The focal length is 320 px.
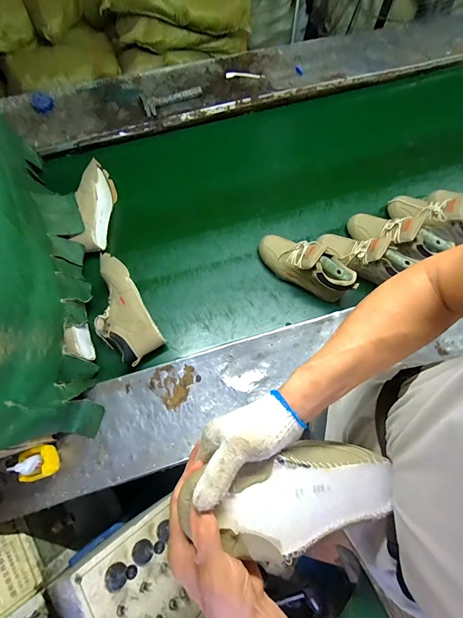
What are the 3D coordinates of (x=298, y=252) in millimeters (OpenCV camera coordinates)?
(181, -155, 870)

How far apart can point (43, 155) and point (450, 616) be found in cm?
133.5

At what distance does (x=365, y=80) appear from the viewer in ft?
3.738

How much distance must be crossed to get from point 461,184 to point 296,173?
528 millimetres

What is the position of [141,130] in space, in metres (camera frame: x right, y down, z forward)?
(-0.296, -0.587, 1.053)

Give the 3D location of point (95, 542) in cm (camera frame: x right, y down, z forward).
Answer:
(-33.3, 57.0, 78.1)

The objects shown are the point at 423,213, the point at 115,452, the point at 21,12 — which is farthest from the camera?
the point at 21,12

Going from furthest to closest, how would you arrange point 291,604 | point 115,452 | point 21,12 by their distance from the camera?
point 21,12, point 115,452, point 291,604

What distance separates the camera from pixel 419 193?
3.270ft

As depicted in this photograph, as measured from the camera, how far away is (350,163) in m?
1.114

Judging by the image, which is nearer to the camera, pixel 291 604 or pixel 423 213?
pixel 291 604

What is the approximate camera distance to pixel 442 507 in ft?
0.897

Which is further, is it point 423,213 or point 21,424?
point 423,213

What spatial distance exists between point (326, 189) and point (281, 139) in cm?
24.6

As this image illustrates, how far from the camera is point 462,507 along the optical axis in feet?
0.822

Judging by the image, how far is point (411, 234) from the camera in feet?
2.791

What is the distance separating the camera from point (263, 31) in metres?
1.767

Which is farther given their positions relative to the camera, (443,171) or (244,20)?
(244,20)

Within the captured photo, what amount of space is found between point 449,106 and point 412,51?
0.839 ft

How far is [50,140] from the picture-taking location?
1030 millimetres

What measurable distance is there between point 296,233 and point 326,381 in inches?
27.28

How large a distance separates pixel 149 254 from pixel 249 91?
683 mm

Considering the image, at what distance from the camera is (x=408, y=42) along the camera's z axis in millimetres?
1206
